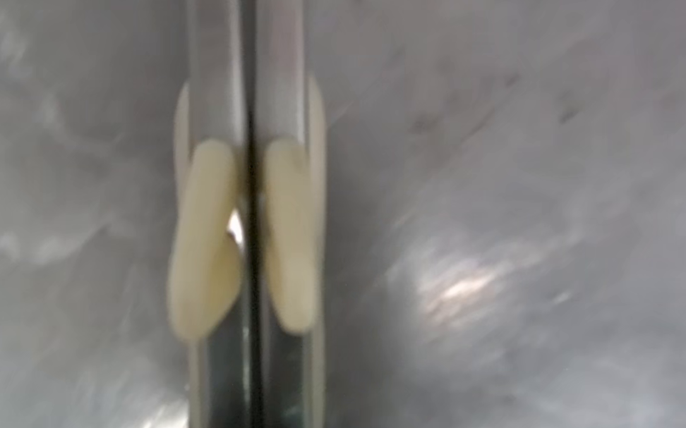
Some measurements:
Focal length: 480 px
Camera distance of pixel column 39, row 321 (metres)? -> 0.085 m
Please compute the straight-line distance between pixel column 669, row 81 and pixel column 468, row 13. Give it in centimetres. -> 3.4 cm
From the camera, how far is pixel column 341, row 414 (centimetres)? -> 9.7 cm
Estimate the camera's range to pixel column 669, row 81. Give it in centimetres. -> 8.8 cm
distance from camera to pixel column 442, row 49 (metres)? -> 0.082 m
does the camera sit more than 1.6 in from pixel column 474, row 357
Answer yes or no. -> yes
